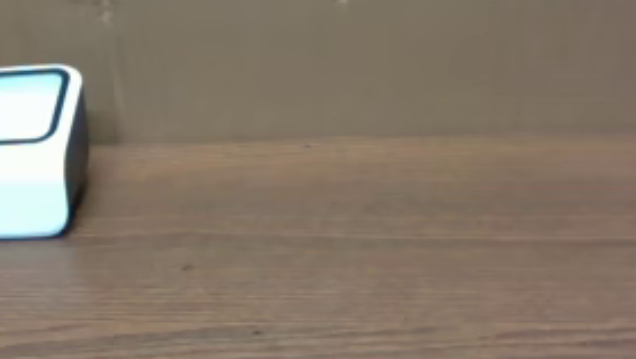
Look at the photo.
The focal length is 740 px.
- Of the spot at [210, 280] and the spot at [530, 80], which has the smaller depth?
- The spot at [210, 280].
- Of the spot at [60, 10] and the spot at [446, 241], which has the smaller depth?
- The spot at [446, 241].
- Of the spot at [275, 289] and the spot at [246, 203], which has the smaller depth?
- The spot at [275, 289].
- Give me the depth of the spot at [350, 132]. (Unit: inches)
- Approx. 25.3 in.
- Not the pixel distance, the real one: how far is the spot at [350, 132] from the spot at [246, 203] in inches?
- Approx. 5.7 in.
